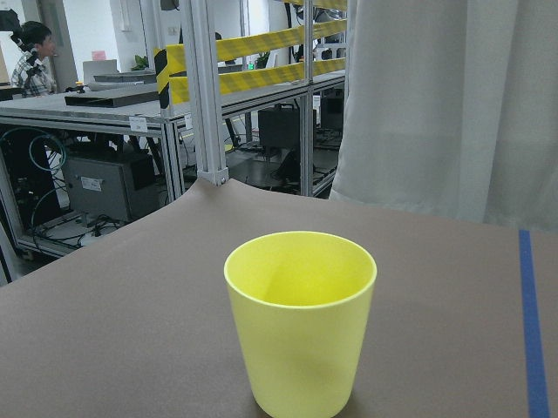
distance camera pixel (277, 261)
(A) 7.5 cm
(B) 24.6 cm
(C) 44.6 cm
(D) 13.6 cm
B
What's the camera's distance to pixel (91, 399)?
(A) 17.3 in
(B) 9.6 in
B
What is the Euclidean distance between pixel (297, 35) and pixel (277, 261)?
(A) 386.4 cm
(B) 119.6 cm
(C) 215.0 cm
C
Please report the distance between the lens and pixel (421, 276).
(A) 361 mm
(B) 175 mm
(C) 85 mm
A
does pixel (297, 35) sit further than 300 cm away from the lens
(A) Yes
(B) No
B
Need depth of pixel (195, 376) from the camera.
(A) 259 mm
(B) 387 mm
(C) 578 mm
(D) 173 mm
A
